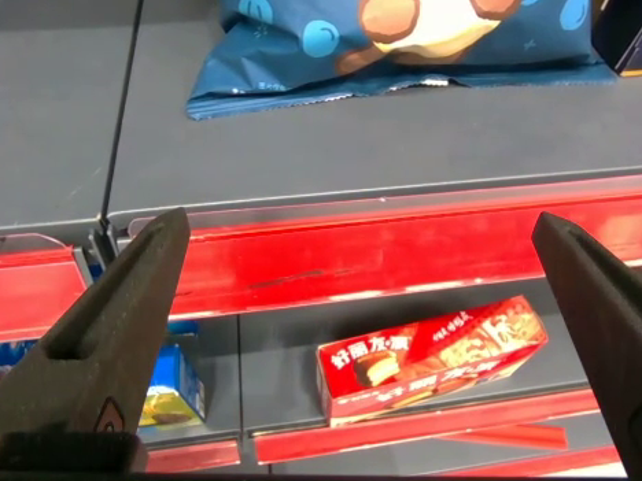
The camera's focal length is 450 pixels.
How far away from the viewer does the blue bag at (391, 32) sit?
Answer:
Maybe 17.7 centimetres.
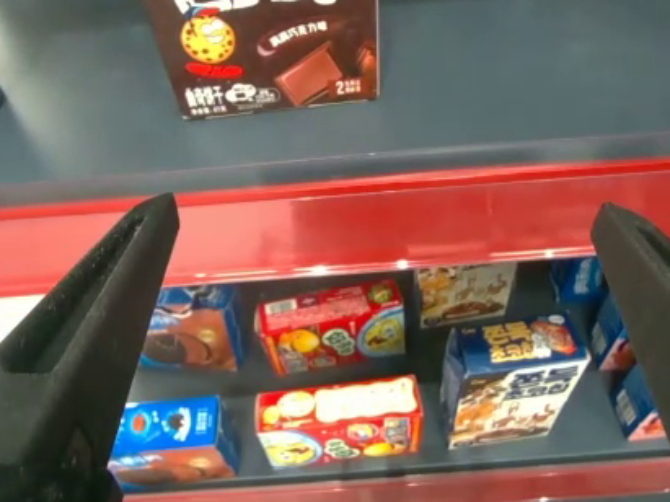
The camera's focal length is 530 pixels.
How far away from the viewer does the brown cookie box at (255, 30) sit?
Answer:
Maybe 22.1 centimetres.
